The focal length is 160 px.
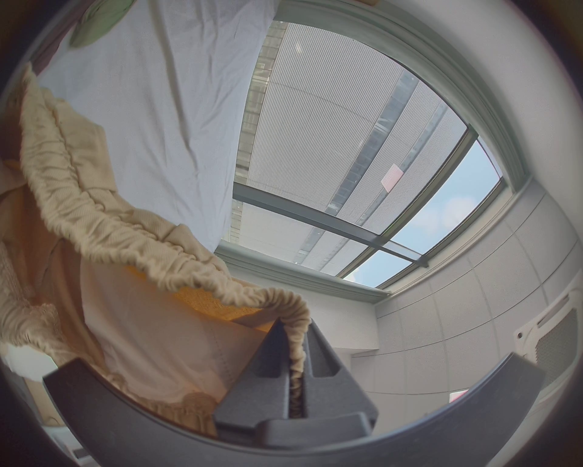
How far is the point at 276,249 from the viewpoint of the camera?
6.142 feet

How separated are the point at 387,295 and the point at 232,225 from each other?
253.3 centimetres

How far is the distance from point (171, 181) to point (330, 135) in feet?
3.43

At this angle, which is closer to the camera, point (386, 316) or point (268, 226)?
point (268, 226)

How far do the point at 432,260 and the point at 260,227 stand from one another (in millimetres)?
2310

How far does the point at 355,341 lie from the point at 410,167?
2.33m

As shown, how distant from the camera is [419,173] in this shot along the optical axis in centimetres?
107.4

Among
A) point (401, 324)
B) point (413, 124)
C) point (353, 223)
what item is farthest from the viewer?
point (401, 324)

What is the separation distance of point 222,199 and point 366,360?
316.3 centimetres

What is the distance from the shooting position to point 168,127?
348 millimetres

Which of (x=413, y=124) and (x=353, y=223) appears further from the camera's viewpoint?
(x=353, y=223)

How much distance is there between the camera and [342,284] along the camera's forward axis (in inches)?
80.61

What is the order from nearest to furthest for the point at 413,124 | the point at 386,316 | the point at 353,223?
the point at 413,124, the point at 353,223, the point at 386,316

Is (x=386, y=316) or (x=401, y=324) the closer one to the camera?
(x=401, y=324)

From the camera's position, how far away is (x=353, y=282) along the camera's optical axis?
208.4cm

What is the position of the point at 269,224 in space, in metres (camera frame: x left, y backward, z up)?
(0.226, -1.603, 0.093)

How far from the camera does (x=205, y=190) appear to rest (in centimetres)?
79.2

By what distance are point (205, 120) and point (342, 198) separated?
121.5 centimetres

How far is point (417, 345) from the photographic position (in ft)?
4.66

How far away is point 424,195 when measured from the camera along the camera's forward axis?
1.16 m

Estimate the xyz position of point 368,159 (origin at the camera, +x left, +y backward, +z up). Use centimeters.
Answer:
(-60.6, -109.4, 58.8)

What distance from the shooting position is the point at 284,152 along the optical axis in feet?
3.77

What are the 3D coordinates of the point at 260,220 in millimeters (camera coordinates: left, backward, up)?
(319, -1576, 132)
